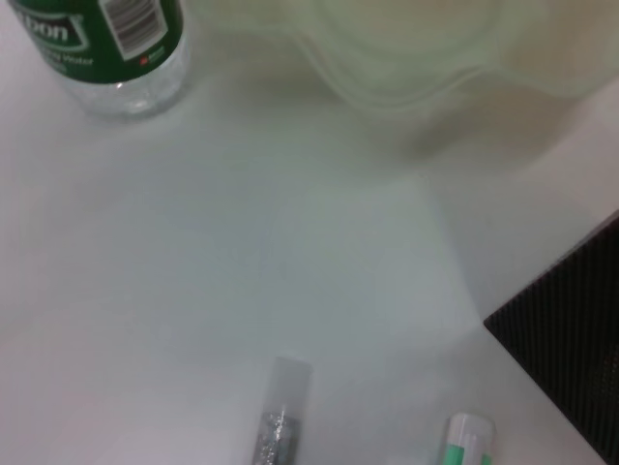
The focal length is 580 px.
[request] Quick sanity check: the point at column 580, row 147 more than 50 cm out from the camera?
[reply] No.
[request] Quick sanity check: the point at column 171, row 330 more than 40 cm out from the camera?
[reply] No.
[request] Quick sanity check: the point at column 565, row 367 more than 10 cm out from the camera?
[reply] Yes.
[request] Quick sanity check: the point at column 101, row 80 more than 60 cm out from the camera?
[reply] No.
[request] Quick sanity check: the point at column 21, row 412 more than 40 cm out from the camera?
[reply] No.
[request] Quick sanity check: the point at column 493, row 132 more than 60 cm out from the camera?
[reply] No.
